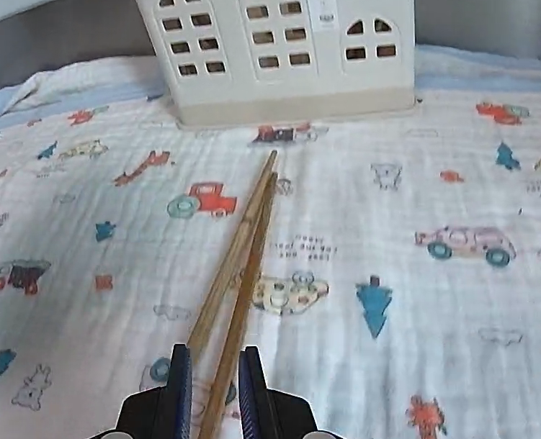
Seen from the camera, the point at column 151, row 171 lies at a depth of 31 cm.
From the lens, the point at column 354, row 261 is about 23 cm away.
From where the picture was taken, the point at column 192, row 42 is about 30 cm away.
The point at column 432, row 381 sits 17 cm from the camera.
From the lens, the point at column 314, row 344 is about 19 cm away.
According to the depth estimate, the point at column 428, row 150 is 28 cm from the camera.
